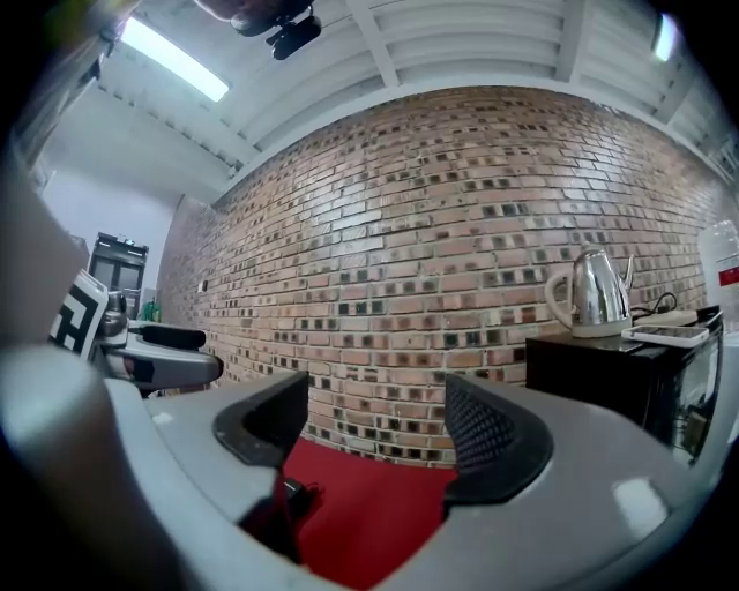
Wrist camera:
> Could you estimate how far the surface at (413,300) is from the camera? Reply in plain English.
The surface at (413,300) lies at roughly 22.1 in from the camera.
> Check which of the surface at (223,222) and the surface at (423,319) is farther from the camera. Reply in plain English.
Ranking the surface at (223,222) and the surface at (423,319) by depth, the farther comes out as the surface at (223,222).
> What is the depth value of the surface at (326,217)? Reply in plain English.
From where the picture was taken, the surface at (326,217) is about 29.8 in away.
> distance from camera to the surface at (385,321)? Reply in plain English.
In this image, the depth of the surface at (385,321) is roughly 23.1 in.
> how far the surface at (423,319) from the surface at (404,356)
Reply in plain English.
The distance from the surface at (423,319) to the surface at (404,356) is 5.3 in.
